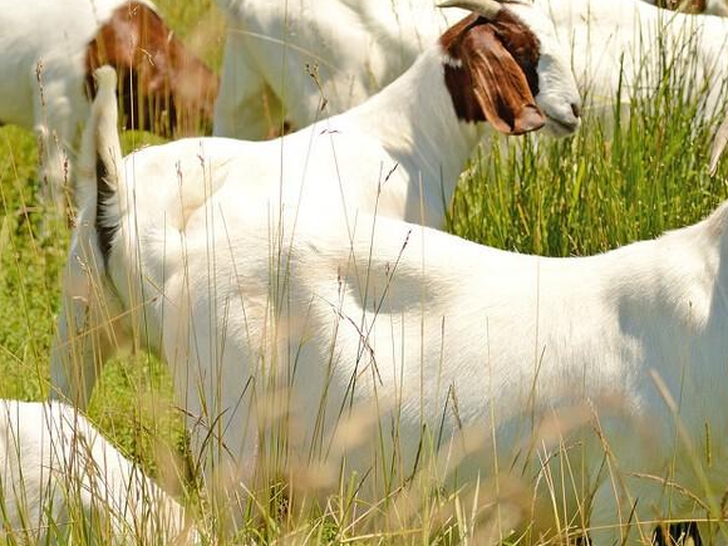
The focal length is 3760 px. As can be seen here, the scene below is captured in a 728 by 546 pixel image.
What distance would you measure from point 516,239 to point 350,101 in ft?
9.21

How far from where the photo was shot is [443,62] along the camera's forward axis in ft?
37.5

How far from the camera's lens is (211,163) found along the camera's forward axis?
409 inches

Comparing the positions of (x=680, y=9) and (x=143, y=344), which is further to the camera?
(x=680, y=9)

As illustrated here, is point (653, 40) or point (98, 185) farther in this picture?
point (653, 40)

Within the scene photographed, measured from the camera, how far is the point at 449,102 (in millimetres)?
11416

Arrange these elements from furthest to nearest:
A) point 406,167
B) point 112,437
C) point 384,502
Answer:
point 406,167 → point 112,437 → point 384,502

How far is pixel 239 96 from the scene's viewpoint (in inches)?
572

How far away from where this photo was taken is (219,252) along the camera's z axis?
29.9 ft

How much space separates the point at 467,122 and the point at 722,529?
3992mm

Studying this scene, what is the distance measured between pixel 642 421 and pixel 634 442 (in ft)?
0.17

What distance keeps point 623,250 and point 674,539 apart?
811mm

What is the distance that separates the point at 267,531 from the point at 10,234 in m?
6.28

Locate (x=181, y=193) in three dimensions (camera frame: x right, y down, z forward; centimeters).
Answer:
(-49, -21, 1010)

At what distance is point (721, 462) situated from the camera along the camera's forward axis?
814cm

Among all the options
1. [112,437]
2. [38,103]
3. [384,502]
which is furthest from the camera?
[38,103]

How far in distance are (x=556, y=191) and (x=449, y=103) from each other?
1.92 feet

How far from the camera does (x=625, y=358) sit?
8.26m

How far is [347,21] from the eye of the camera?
13.8 metres

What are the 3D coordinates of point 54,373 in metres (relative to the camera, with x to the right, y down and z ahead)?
(-0.86, 0.28, 10.43)

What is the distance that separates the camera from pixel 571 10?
43.3 ft

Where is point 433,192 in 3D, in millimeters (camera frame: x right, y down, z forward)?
(213, -245, 11481)

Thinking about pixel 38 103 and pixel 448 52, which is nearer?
pixel 448 52
